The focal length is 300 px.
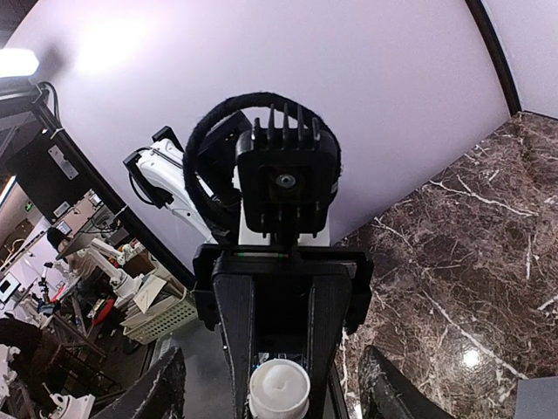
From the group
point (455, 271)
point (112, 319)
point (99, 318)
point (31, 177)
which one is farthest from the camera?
point (112, 319)

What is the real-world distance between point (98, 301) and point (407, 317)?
2.929 meters

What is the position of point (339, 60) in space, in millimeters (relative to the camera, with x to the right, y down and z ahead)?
(145, -315, 567)

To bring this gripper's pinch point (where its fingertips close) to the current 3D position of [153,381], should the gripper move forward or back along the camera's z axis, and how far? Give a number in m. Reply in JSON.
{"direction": "back", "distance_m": 0.024}

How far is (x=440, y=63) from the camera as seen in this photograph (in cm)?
57.1

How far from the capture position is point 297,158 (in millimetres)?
102

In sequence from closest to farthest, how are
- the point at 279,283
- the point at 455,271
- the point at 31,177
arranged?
the point at 279,283, the point at 455,271, the point at 31,177

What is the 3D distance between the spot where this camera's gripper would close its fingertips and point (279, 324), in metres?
0.076

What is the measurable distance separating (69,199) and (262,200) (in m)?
0.805

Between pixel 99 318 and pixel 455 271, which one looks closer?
pixel 455 271

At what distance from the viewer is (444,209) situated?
0.536 metres

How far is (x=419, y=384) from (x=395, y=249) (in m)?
0.283

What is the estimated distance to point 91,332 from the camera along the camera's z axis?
2.891 meters

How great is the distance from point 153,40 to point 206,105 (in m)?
0.186

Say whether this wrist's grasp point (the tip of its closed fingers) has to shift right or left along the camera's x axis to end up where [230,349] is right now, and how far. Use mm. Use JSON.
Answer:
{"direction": "left", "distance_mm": 18}

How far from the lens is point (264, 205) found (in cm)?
12.2

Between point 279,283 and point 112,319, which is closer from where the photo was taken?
point 279,283

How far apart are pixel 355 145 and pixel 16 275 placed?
362.6 centimetres

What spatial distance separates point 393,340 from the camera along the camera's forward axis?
1.306ft

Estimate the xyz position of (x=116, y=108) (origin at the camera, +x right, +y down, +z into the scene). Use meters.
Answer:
(-0.342, -0.225, 0.578)

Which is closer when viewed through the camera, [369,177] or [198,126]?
[198,126]

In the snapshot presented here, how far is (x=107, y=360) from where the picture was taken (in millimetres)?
2666

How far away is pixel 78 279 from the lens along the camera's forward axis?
2.805 m

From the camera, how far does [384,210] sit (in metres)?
0.662

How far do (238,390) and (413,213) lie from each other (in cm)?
58.4

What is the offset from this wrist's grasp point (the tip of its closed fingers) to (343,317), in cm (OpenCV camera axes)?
(3.3, -0.2, 3.6)

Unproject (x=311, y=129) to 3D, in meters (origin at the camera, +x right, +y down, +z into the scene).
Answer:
(0.015, -0.028, 0.103)
